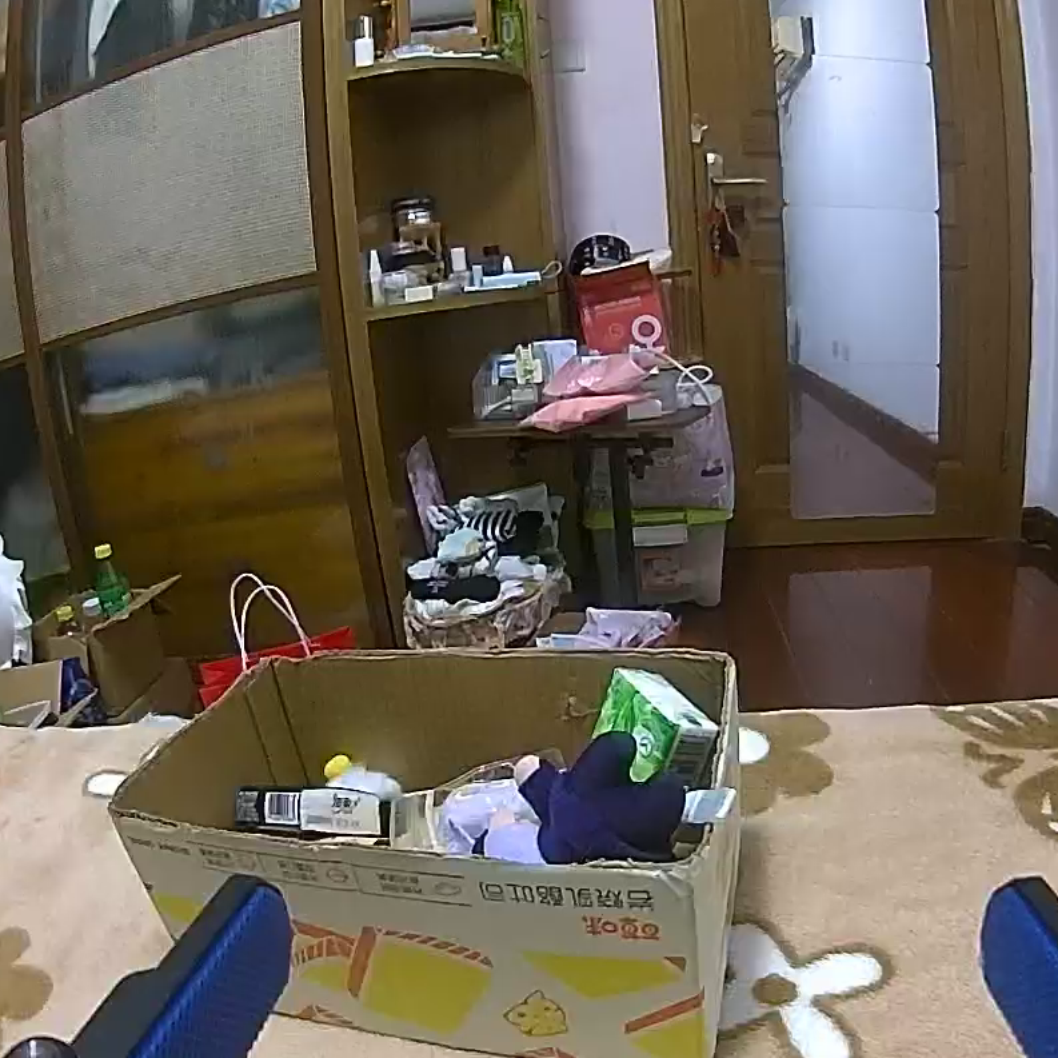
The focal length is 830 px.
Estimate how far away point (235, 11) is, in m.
0.99
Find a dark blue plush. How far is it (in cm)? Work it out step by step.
Location: (591, 811)
Endpoints: (602, 736), (606, 860)
Apparent size = sqrt((606 - 602)**2 + (860 - 736)**2) = 124 px
Actual size ~ 3.9 cm
Distance from the camera = focal length * actual size / apparent size = 830 * 3.9 / 124 = 26.1 cm
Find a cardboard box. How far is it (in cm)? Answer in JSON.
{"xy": [591, 962], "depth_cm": 25.9}
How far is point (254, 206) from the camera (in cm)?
114.4
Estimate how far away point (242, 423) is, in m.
1.39
